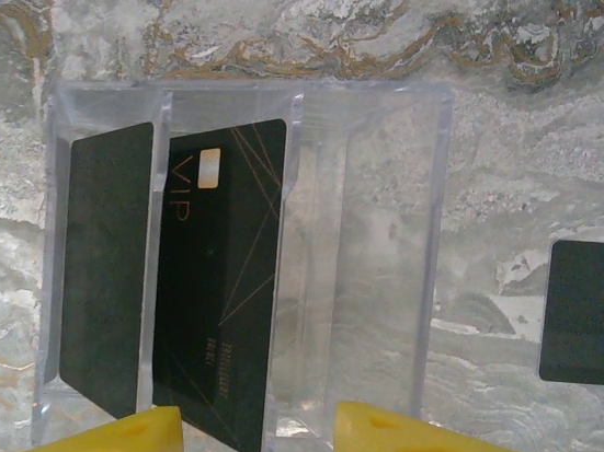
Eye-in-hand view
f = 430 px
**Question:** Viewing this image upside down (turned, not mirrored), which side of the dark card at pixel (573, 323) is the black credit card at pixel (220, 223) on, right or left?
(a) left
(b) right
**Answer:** b

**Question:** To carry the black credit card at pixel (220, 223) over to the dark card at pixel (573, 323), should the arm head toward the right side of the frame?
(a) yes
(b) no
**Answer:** a

